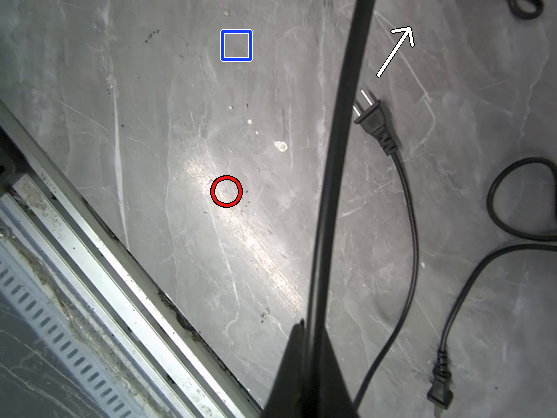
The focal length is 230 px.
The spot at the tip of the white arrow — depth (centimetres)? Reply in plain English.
I'd estimate 18.9 cm.
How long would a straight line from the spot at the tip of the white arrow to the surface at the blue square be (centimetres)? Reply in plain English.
Best guess: 15.4 cm.
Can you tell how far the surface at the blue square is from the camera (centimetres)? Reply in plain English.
That's 21.6 cm.
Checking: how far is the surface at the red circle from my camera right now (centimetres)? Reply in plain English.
Depth: 23.9 cm.
